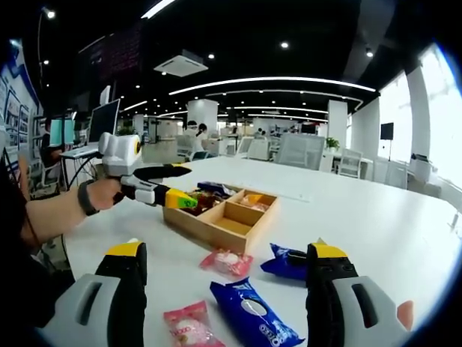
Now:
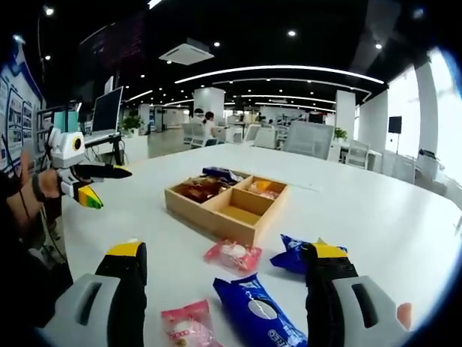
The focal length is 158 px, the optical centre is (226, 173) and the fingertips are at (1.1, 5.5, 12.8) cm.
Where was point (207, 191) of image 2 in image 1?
[201, 204]
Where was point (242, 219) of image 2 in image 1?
[235, 230]
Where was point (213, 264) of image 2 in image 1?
[209, 270]
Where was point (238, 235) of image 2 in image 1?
[231, 245]
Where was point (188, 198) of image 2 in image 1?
[184, 211]
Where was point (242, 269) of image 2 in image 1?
[236, 274]
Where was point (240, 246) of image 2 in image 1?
[233, 254]
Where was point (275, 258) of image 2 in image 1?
[265, 264]
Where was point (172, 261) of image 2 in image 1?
[171, 268]
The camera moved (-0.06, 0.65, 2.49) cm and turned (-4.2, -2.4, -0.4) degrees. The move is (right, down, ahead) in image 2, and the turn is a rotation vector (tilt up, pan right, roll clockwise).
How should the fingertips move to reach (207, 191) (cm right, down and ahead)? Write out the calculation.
Same point in image 1: (201, 204)
Lens distortion: small
Without the rotation = (201, 204) rotated by (4.2, 2.4, 0.4) degrees = (208, 192)
Shift in x = 208 - 207 = 1 px, too small to triangulate
Depth by eye ≈ 30.4 cm
Right of the camera ≈ -3.8 cm
Down from the camera ≈ 3.4 cm
Offset = (right, down, depth) - fingertips = (-3.8, 3.4, 30.4) - (1.1, 5.5, 12.8) = (-4.9, -2.1, 17.6) cm
Would the fingertips close on that exact spot? no
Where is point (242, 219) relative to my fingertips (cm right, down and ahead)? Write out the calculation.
Same point in image 1: (235, 230)
Lens distortion: small
Without the rotation = (235, 230) rotated by (4.2, 2.4, 0.4) degrees = (241, 217)
Shift in y = 217 - 219 = -2 px, too small to triangulate
Depth by eye ≈ 29.4 cm
Right of the camera ≈ 3.1 cm
Down from the camera ≈ 8.7 cm
Offset = (right, down, depth) - fingertips = (3.1, 8.7, 29.4) - (1.1, 5.5, 12.8) = (2.0, 3.2, 16.6) cm
Would the fingertips close on that exact spot? no
